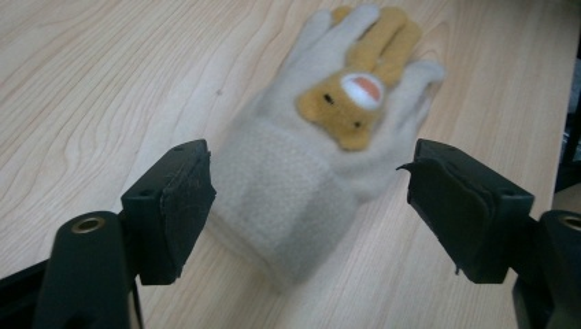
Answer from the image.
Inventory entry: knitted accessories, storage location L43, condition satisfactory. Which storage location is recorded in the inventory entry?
The recorded storage location is L43.

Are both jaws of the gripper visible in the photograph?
Yes, both jaws of the gripper are visible.

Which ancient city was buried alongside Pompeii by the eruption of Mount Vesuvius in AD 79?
Herculaneum

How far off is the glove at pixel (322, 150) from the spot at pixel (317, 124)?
approx. 0.5 inches

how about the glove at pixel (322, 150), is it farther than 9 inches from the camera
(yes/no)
no

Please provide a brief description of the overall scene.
A pale knitted glove decorated with a mustard-yellow animal face lies on a light surface with a wood-grain pattern. Two dark gripper jaws extend into view from the lower left and lower right.

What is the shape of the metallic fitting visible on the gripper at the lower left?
A round ring

